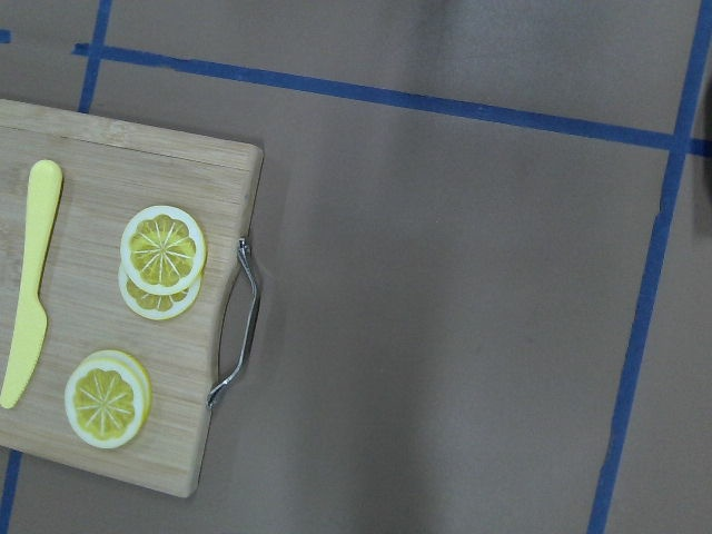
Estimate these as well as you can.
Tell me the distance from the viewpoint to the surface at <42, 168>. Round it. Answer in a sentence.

From the lens, the surface at <42, 168> is about 14 in away.

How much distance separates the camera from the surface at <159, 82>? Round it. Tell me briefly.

The camera depth at the surface at <159, 82> is 14 in.

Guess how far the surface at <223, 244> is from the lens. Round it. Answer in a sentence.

The camera sees the surface at <223, 244> at a depth of 13 in.

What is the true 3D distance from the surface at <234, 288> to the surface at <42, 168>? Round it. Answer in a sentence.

The 3D distance between the surface at <234, 288> and the surface at <42, 168> comes to 6 in.

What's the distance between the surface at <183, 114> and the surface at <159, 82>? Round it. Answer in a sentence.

The direct distance between the surface at <183, 114> and the surface at <159, 82> works out to 1 in.

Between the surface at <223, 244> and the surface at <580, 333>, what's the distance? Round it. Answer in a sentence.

The surface at <580, 333> lies at a distance from the surface at <223, 244> of about 9 in.

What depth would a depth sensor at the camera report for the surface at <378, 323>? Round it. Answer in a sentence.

The camera is separated from the surface at <378, 323> by 13 in.

